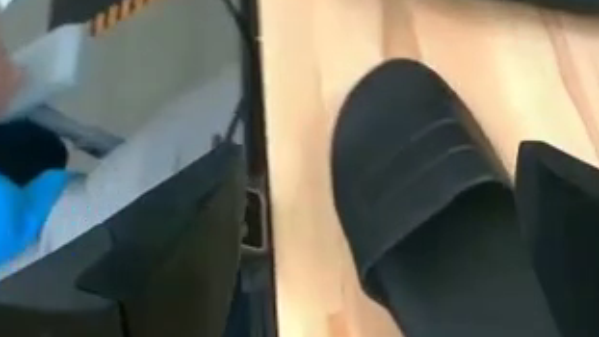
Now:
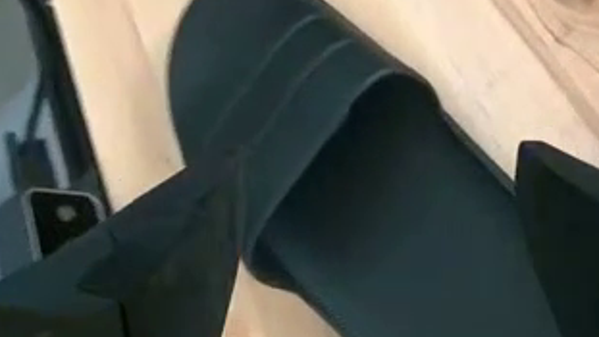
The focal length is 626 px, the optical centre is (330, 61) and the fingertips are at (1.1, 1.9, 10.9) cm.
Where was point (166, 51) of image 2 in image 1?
[337, 111]
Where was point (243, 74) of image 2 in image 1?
[388, 147]
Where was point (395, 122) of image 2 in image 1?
[491, 210]
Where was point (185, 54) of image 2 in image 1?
[350, 119]
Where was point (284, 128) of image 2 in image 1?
[408, 197]
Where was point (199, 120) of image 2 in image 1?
[349, 169]
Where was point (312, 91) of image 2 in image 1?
[435, 176]
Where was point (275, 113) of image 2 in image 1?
[405, 185]
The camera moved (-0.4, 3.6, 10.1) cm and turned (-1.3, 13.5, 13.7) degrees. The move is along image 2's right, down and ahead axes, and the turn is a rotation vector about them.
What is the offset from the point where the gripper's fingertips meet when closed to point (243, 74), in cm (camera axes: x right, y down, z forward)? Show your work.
In image 1: (388, 147)
Lens distortion: small
Without the rotation = (388, 147) rotated by (1.3, -13.5, -13.7) degrees = (258, 134)
Disparity in y = 134 - 74 = 60 px
Pixels from centre = 134 - 61 = 73 px
Depth = (focal length * move down - pixels from centre * move ahead) / disparity = (626 * 3.6 - 73 * 10.1) / 60 = (2253.6 - 737.3) / 60 = 1516.3 / 60 = 25.3 cm
Right of the camera = (x - centre x) * depth / focal length = (243 - 330) * 25.3 / 626 = -3.5 cm
Down from the camera = (y - centre y) * depth / focal length = (74 - 61) * 25.3 / 626 = 0.5 cm
From the fingertips = (right, down, depth) - fingertips = (-3.5, 0.5, 25.3) - (1.1, 1.9, 10.9) = (-4.6, -1.4, 14.4) cm
Between the fingers? no
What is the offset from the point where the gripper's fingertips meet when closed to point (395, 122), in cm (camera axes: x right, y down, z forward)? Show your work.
In image 1: (491, 210)
Lens distortion: small
Without the rotation = (491, 210) rotated by (1.3, -13.5, -13.7) degrees = (369, 167)
Disparity in y = 167 - 122 = 45 px
Pixels from centre = 167 - 61 = 106 px
Depth = (focal length * move down - pixels from centre * move ahead) / disparity = (626 * 3.6 - 106 * 10.1) / 45 = (2253.6 - 1070.6) / 45 = 1183 / 45 = 26.3 cm
Right of the camera = (x - centre x) * depth / focal length = (395 - 330) * 26.3 / 626 = 2.7 cm
Down from the camera = (y - centre y) * depth / focal length = (122 - 61) * 26.3 / 626 = 2.6 cm
From the fingertips = (right, down, depth) - fingertips = (2.7, 2.6, 26.3) - (1.1, 1.9, 10.9) = (1.6, 0.7, 15.4) cm
Between the fingers? no
